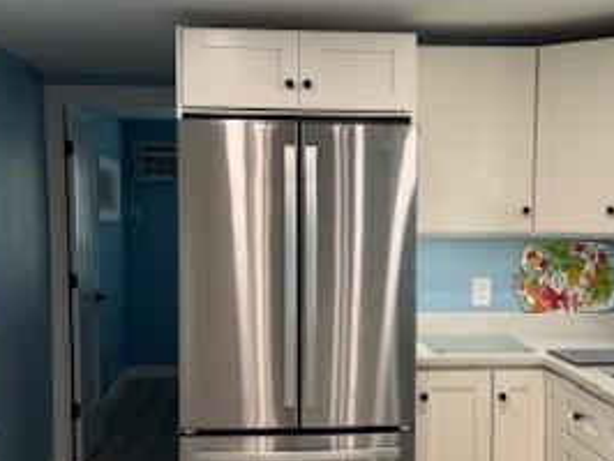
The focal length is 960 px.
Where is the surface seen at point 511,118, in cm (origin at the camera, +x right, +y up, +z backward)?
(84, 46, -393)

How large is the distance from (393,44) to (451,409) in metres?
1.40

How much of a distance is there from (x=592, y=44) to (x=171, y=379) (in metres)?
5.41

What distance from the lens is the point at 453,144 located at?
3.96 meters

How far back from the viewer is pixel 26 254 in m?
4.85

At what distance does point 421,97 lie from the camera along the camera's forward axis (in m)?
3.95

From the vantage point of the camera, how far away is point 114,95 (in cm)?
525

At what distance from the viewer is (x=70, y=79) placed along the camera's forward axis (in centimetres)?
533

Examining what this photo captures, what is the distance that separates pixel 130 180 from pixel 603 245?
483 cm

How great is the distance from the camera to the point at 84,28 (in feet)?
13.2

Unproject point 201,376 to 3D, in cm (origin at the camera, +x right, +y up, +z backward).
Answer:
(-37, -52, -340)

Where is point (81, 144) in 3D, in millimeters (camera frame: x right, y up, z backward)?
(-1264, 483, -5591)

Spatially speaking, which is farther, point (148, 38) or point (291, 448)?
point (148, 38)

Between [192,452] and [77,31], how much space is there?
1805 millimetres

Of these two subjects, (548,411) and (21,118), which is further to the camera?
(21,118)

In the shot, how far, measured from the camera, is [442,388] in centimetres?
363

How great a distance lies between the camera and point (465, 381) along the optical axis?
11.9ft

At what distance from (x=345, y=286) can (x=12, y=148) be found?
2054mm

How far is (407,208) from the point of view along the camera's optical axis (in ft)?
11.3

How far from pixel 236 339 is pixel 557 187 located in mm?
1462
